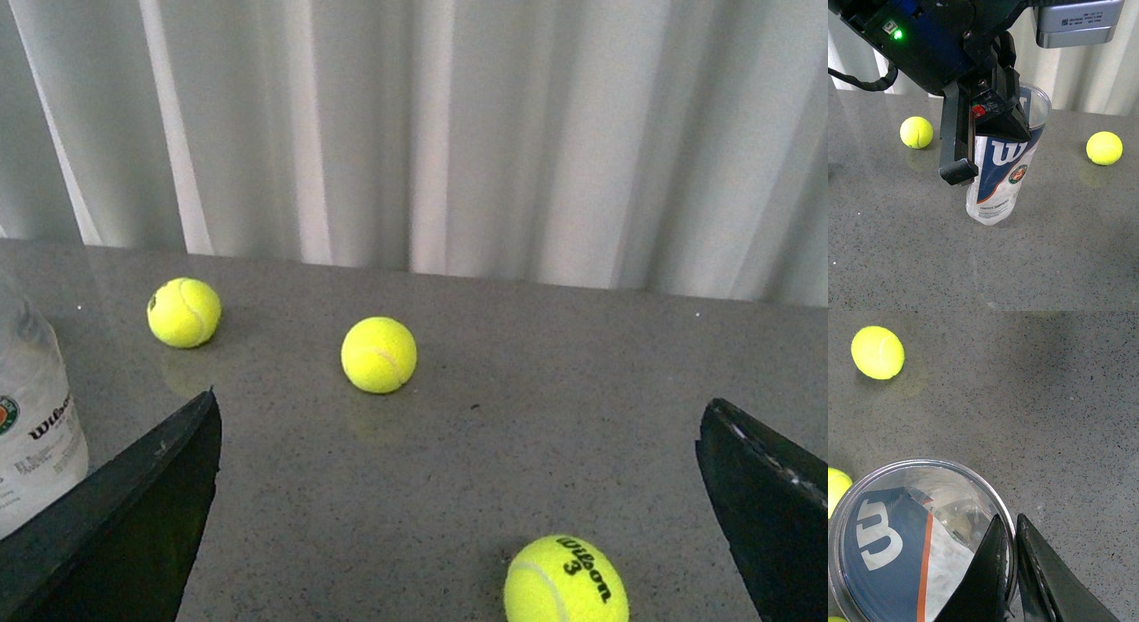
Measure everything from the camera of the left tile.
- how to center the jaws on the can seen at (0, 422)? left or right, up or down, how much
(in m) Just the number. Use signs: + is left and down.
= 0.223, 0.146
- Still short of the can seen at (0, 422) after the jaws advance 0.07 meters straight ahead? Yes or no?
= Yes.
